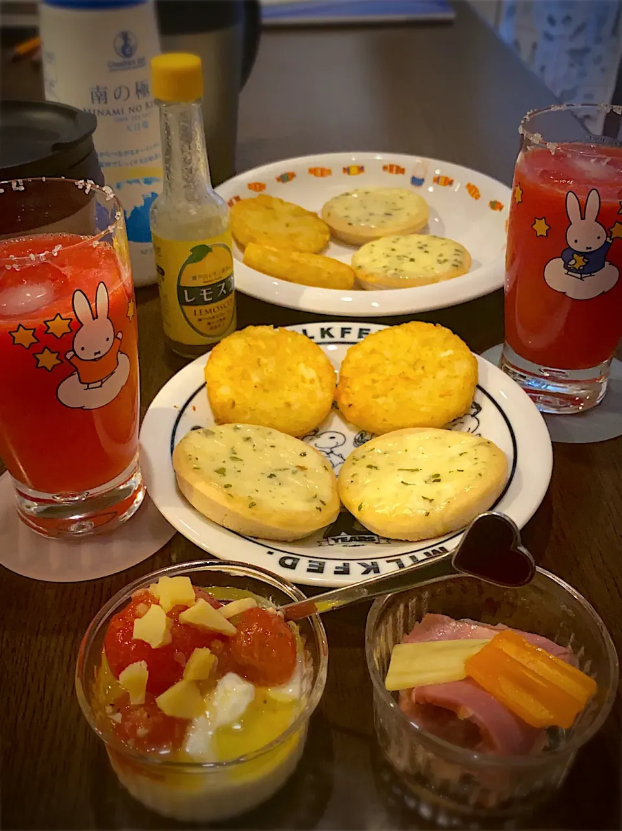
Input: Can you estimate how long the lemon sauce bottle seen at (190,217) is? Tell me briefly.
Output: Taking its longest dimension, the lemon sauce bottle seen at (190,217) measures about 6.2 in.
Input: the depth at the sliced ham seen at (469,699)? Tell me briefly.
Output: The estimated depth of the sliced ham seen at (469,699) from the camera is 16.0 in.
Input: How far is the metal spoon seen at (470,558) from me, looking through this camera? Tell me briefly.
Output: The metal spoon seen at (470,558) lies at roughly 16.9 in from the camera.
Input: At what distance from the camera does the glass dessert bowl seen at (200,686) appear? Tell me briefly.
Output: The z-distance from the camera to the glass dessert bowl seen at (200,686) is 15.9 in.
